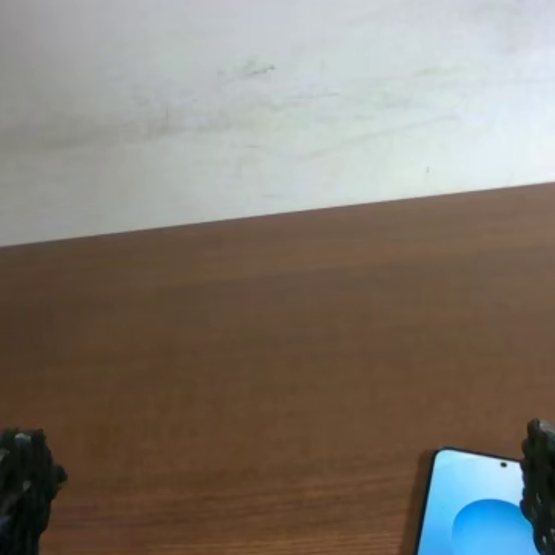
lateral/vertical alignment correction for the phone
9.3 centimetres right, 15.0 centimetres down

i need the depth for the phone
About 25.2 centimetres

